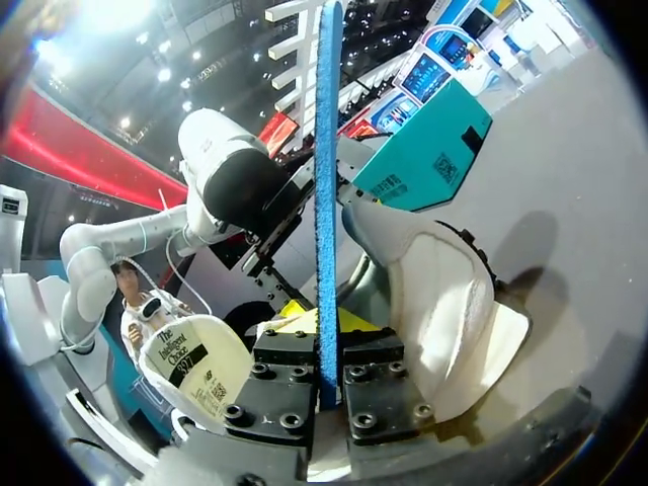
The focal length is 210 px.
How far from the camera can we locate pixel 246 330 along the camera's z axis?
7.696 feet

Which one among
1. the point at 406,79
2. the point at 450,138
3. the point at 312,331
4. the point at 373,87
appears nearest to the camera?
the point at 312,331

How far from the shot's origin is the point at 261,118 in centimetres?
618.4

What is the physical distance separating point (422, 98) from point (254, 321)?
7783 millimetres

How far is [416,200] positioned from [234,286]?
2.537 metres

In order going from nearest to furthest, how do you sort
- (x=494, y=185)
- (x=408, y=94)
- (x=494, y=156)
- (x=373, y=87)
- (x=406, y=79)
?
(x=494, y=185) < (x=494, y=156) < (x=406, y=79) < (x=408, y=94) < (x=373, y=87)

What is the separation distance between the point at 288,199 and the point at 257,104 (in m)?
7.204

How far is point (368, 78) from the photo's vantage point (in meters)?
6.627

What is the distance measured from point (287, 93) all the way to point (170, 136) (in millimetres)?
4030

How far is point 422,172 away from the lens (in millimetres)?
316

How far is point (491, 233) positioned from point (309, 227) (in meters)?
2.436

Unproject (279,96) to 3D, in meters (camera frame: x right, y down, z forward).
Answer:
(-1.639, -4.587, 6.044)

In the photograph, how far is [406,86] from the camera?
5879mm

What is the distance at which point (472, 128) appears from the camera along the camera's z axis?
32.8 centimetres

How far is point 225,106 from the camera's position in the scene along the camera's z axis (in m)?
4.826

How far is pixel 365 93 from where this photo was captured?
688.1cm

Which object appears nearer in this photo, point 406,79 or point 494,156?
point 494,156

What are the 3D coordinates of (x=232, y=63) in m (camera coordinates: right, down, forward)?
(-2.485, -4.382, 3.818)

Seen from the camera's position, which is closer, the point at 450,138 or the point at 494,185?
the point at 494,185

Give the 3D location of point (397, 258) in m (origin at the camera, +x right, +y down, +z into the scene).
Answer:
(0.033, 0.012, 0.098)

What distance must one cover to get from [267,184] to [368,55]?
356.90 inches

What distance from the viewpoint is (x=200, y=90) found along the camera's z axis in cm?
385.3

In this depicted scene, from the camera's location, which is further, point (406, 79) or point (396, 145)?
point (406, 79)
